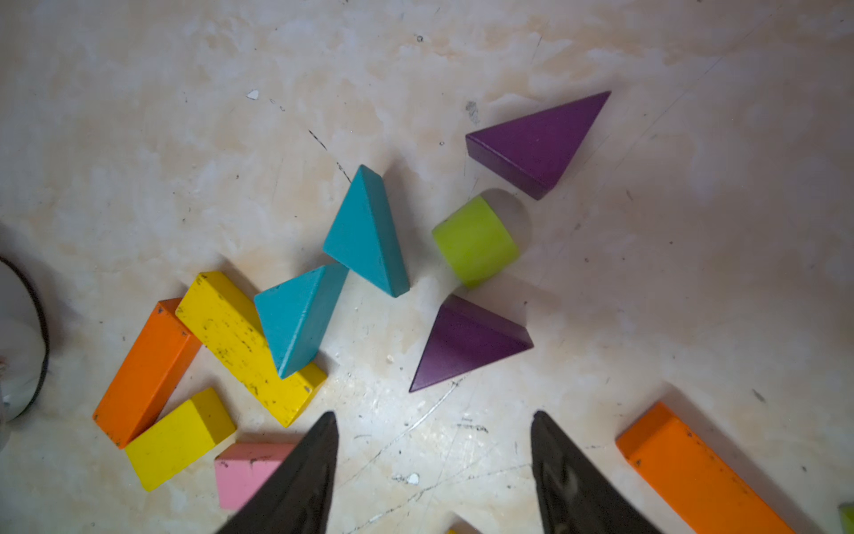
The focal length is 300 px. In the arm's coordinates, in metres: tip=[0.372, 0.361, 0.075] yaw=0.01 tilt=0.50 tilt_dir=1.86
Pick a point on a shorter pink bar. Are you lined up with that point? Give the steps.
Shorter pink bar: at (247, 462)
Going straight down, the gripper lands at: (442, 389)
Error right in the image: about -0.110 m
Error up in the image: about -0.051 m
Image right, in the arm's axes = (cos(yaw), sin(yaw)) = (cos(0.01), sin(0.01)) = (1.000, 0.010)
Image up, in the arm's axes = (-sin(yaw), cos(yaw)) = (-0.010, 1.000)
Move = error right * image right + error up * image up = -0.110 * (1.000, 0.010) + (-0.051) * (-0.010, 1.000) = (-0.109, -0.052) m
Goal = tip + move = (0.372, 0.361) + (-0.109, -0.052) = (0.263, 0.309) m
Distance to move = sqrt((-0.109)^2 + (-0.052)^2) = 0.121 m
Lined up (within 0.02 m)? 0.121 >= 0.02, so no
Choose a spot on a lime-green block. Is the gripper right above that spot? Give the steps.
Lime-green block: at (473, 238)
Going straight down, the gripper lands at: (442, 389)
Error right in the image: about 0.013 m
Error up in the image: about 0.062 m
Image right, in the arm's axes = (cos(yaw), sin(yaw)) = (cos(0.01), sin(0.01)) = (1.000, 0.010)
Image up, in the arm's axes = (-sin(yaw), cos(yaw)) = (-0.010, 1.000)
Move = error right * image right + error up * image up = 0.013 * (1.000, 0.010) + 0.062 * (-0.010, 1.000) = (0.012, 0.062) m
Goal = tip + move = (0.372, 0.361) + (0.012, 0.062) = (0.384, 0.423) m
Distance to move = sqrt(0.012^2 + 0.062^2) = 0.063 m
Lined up (within 0.02 m)? 0.063 >= 0.02, so no
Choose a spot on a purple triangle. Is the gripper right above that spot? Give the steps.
Purple triangle: at (526, 149)
Going straight down, the gripper lands at: (442, 389)
Error right in the image: about 0.034 m
Error up in the image: about 0.094 m
Image right, in the arm's axes = (cos(yaw), sin(yaw)) = (cos(0.01), sin(0.01)) = (1.000, 0.010)
Image up, in the arm's axes = (-sin(yaw), cos(yaw)) = (-0.010, 1.000)
Move = error right * image right + error up * image up = 0.034 * (1.000, 0.010) + 0.094 * (-0.010, 1.000) = (0.033, 0.094) m
Goal = tip + move = (0.372, 0.361) + (0.033, 0.094) = (0.405, 0.455) m
Distance to move = sqrt(0.033^2 + 0.094^2) = 0.100 m
Lined up (within 0.02 m)? 0.100 >= 0.02, so no
